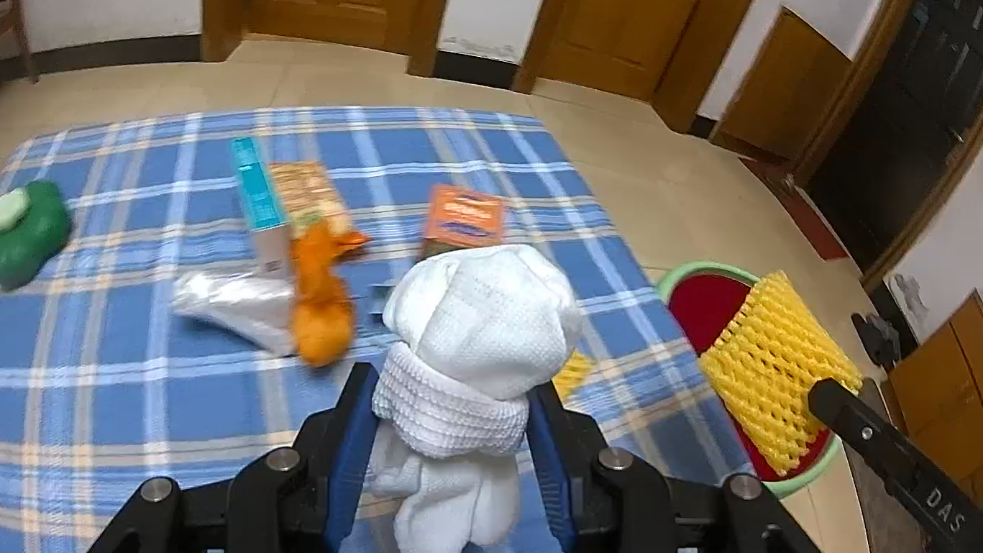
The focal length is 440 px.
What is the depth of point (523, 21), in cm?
157.7
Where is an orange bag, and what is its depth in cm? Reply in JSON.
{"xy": [321, 301], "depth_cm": 20.6}
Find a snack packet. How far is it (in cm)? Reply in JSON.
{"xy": [307, 190], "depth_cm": 27.9}
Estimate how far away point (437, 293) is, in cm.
10.6
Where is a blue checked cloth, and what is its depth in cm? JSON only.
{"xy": [102, 420], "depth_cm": 16.4}
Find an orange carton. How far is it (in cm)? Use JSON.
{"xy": [465, 222], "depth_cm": 25.4}
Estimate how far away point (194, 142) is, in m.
0.320
